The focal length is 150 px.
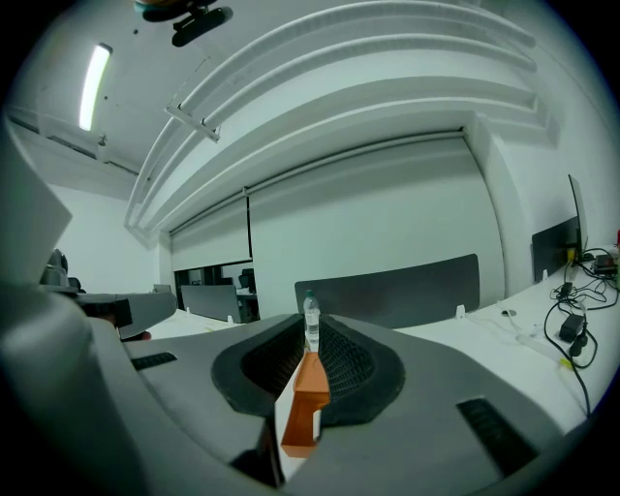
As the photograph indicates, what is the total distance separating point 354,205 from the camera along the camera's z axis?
88.9 cm

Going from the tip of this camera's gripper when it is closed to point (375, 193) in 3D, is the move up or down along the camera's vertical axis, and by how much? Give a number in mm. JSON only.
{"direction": "up", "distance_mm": 364}

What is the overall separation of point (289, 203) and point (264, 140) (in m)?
0.537

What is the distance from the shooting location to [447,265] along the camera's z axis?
458mm

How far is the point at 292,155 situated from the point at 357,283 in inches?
35.92

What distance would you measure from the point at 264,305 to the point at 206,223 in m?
1.170

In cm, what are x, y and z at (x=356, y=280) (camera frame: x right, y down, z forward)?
(18.7, 15.3, 58.5)

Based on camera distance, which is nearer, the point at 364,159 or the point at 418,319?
the point at 418,319

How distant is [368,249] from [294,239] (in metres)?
0.495

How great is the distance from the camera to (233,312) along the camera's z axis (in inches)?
32.82

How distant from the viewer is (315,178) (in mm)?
1002

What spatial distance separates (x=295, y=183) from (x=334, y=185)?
301 millimetres

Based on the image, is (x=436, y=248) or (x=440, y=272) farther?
(x=436, y=248)

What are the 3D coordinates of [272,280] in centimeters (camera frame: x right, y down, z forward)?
(-28.7, 28.0, 107.4)

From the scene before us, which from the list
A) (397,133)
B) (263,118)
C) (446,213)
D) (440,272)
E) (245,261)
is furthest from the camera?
(245,261)

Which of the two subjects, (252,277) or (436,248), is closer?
(436,248)

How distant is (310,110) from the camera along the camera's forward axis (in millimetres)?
772

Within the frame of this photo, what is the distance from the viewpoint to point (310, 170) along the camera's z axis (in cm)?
102.1

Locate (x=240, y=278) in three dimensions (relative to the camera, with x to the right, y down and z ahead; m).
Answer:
(-0.714, 0.358, 1.398)

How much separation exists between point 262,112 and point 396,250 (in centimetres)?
132.7

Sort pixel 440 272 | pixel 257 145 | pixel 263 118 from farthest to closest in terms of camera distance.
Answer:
pixel 257 145 → pixel 263 118 → pixel 440 272

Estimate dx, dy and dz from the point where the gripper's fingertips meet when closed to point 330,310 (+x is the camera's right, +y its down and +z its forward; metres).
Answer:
(0.096, 0.245, 0.511)

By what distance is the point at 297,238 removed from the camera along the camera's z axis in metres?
1.017

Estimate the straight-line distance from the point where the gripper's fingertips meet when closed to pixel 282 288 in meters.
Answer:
0.992

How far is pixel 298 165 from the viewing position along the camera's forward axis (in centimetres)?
103.8

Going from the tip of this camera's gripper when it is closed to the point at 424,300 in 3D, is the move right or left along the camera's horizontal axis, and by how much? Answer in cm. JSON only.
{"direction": "right", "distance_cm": 46.6}

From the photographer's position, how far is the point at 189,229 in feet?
5.416
